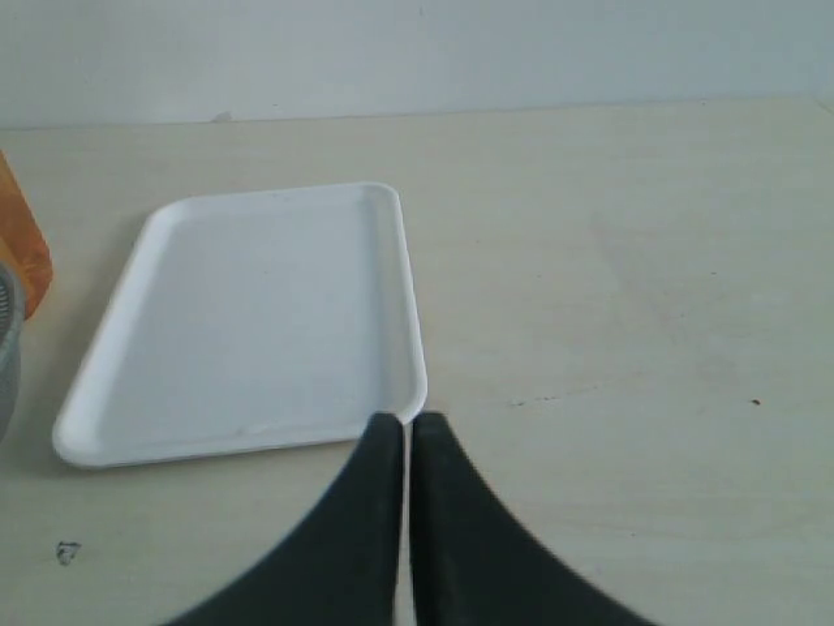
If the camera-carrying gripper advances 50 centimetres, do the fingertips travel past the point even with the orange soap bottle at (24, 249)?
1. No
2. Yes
2.
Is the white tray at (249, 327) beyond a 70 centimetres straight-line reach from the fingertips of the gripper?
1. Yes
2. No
2.
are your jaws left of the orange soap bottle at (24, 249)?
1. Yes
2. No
2.
